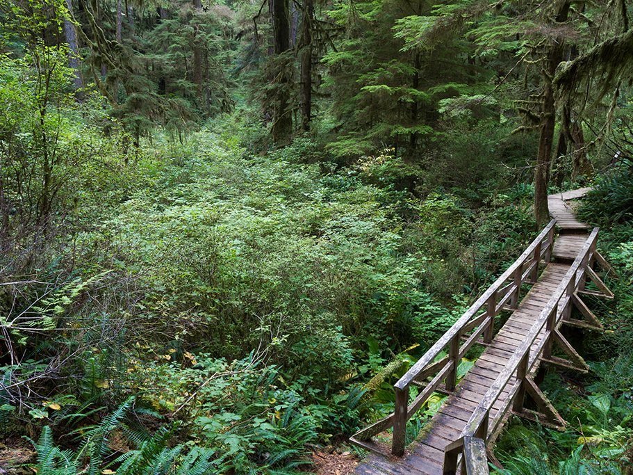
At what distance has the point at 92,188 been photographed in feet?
28.4

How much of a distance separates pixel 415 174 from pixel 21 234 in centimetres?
1176

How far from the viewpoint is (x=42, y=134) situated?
6426 millimetres

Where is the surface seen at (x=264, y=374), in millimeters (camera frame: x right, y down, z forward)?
(-717, 1880, 5291)

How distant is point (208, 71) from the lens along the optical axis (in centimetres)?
2811

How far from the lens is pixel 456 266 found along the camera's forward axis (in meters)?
10.5

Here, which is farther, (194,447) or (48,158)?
(48,158)

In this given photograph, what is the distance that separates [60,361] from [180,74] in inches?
1152

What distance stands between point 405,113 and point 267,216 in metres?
8.44

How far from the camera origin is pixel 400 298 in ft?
28.5

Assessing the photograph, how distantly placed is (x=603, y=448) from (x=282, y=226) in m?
6.64

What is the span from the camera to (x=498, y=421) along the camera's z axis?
17.0 feet

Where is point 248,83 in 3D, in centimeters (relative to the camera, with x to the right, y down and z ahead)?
(-388, -877, 2190)

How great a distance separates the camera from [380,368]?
720 centimetres

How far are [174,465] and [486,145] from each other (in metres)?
14.7

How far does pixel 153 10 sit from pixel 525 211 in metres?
20.1

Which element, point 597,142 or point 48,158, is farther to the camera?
point 48,158

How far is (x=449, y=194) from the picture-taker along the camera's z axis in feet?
44.2

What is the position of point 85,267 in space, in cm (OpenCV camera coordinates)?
(-319, 41, 528)

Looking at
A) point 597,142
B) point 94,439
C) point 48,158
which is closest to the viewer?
point 94,439

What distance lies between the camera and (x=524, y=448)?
5.51 meters

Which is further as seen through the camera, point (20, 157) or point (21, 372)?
point (20, 157)

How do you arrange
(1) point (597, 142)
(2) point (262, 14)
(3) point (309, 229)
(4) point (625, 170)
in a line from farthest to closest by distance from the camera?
(2) point (262, 14) > (4) point (625, 170) > (3) point (309, 229) > (1) point (597, 142)
